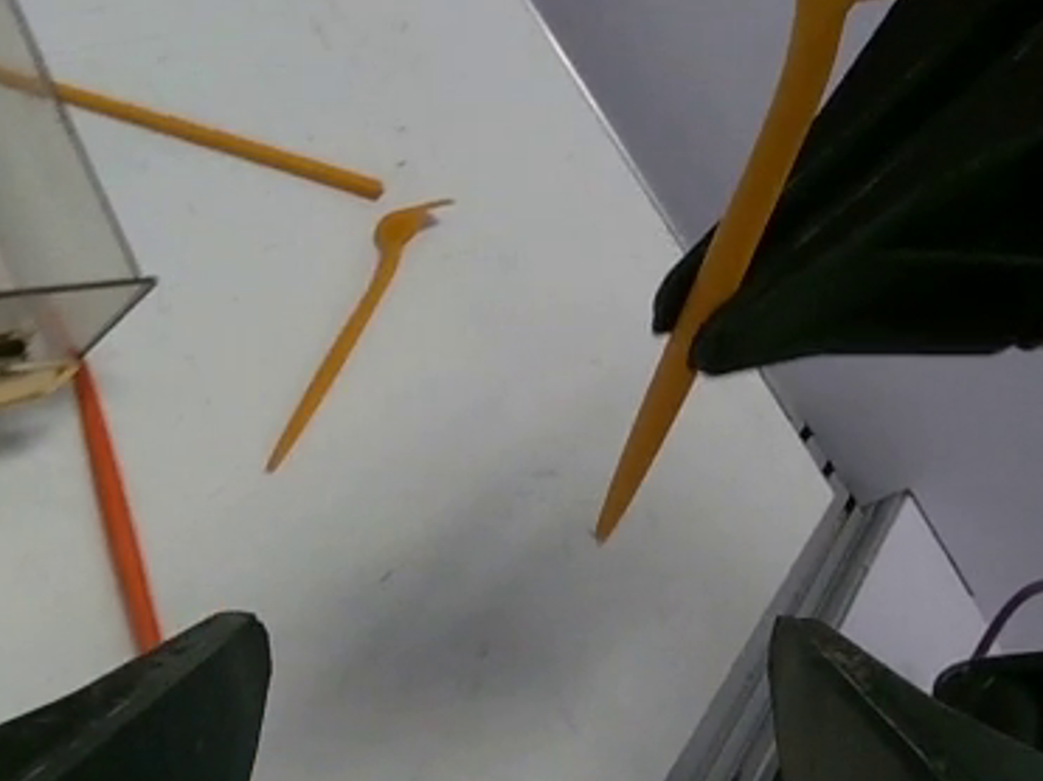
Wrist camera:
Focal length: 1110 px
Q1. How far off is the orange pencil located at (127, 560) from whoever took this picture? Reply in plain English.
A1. Depth: 349 millimeters.

